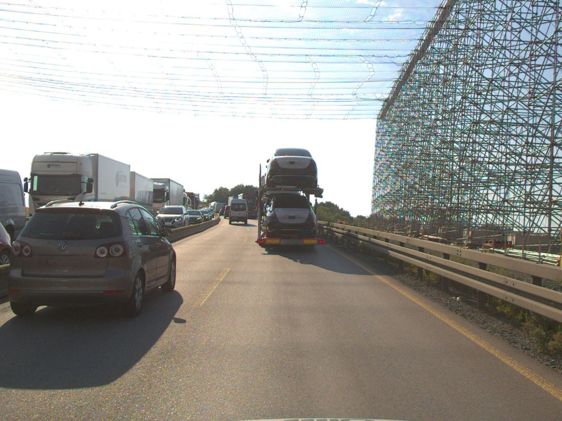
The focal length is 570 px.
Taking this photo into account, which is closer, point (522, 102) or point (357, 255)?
point (357, 255)

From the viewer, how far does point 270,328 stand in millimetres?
7421

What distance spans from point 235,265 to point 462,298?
7.29 metres

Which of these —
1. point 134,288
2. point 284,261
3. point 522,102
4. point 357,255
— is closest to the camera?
point 134,288

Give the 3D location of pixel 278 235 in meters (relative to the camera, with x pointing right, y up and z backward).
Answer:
(-0.07, -0.92, -22.18)

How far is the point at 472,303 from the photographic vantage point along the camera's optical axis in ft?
31.3

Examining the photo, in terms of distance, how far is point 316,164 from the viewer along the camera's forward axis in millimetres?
25091

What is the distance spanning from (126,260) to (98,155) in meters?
22.1

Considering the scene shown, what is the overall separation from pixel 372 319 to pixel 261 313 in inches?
65.1

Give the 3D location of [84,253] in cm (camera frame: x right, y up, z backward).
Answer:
(-237, -49, -698)

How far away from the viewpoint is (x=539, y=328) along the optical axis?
6464mm

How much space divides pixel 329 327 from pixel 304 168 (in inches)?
519

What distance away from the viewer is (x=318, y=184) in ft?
70.0

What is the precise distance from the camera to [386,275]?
45.0ft

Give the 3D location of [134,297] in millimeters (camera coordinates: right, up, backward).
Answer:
(-2014, -1143, -7975)

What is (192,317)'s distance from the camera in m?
8.15

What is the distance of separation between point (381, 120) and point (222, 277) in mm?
67692

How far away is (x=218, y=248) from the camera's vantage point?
73.6ft

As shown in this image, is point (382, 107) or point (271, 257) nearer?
point (271, 257)

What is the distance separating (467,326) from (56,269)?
533 cm

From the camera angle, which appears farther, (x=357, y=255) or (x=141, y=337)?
(x=357, y=255)

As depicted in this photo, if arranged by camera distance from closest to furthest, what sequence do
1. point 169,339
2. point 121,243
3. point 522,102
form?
point 169,339
point 121,243
point 522,102

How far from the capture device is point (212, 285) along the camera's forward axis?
38.1ft
